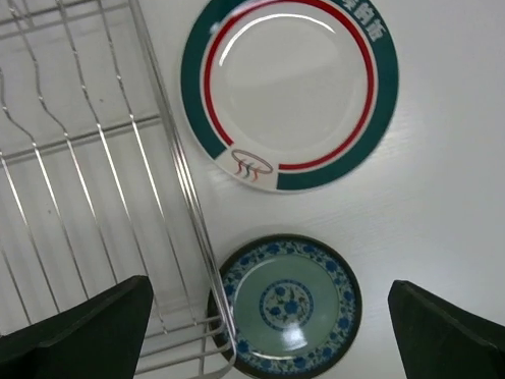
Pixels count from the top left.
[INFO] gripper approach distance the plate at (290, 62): 28cm.
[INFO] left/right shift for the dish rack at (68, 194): 19cm left.
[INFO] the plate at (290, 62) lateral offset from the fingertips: 2cm right.
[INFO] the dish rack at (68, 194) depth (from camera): 38cm.
